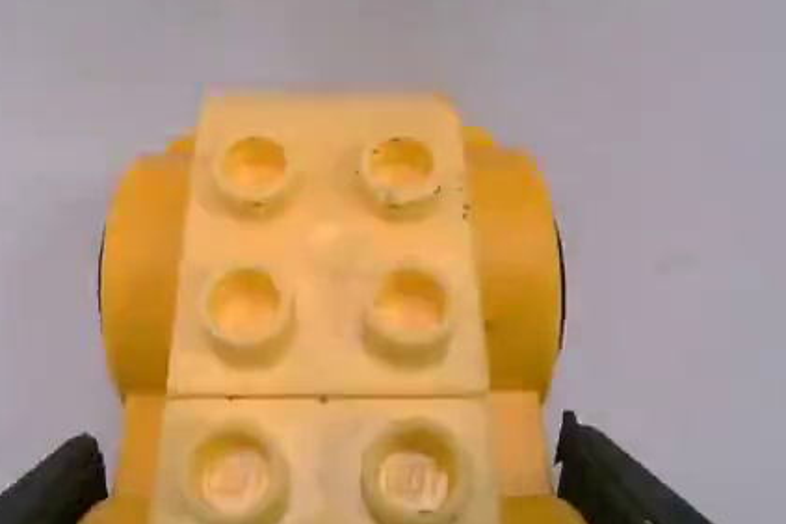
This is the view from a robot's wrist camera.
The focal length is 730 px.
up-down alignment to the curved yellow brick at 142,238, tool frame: up by 1.2 inches
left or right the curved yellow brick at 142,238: left
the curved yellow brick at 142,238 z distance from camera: 3.5 inches
